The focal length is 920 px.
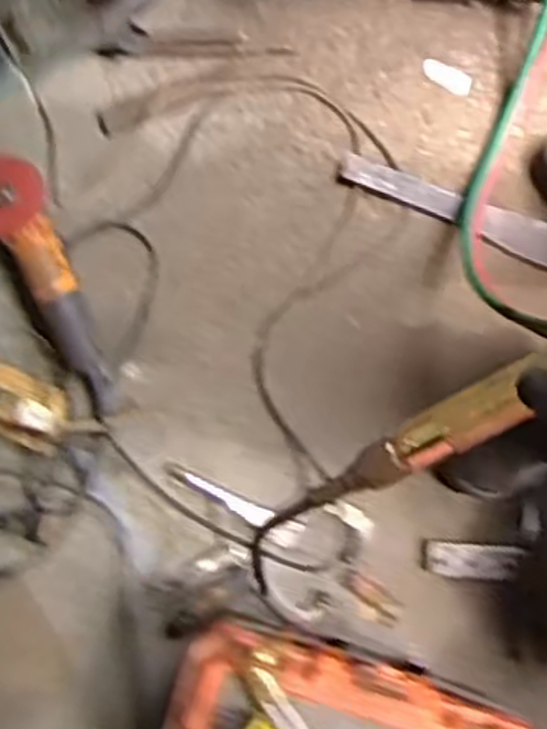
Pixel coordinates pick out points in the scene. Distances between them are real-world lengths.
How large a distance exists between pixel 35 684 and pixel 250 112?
0.771 meters

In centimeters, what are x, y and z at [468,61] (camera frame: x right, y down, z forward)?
(27.8, -42.8, 125.7)

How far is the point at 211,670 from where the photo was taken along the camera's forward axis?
1033 millimetres

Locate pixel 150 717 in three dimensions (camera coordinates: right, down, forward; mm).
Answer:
(-149, 411, 1200)

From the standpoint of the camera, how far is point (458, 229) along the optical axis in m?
1.249

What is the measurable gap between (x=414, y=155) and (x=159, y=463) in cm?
53.3

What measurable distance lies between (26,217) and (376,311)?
0.476 meters

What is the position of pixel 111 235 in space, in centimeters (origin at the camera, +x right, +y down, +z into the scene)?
(-21.9, -17.5, 122.7)

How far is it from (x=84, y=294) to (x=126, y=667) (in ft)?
1.506

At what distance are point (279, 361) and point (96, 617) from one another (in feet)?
1.279

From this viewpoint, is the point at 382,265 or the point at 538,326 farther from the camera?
the point at 382,265

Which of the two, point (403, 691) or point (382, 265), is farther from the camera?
point (382, 265)

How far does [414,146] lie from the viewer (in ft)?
4.099

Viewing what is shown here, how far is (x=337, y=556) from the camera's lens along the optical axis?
1.215 m

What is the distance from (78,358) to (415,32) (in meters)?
0.651

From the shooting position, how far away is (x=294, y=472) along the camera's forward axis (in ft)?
4.003

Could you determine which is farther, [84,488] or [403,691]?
[84,488]

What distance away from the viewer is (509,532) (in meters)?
1.233

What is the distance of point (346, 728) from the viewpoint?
3.350 ft

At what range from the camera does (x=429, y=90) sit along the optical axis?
1.260 meters

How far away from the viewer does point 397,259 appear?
1246mm
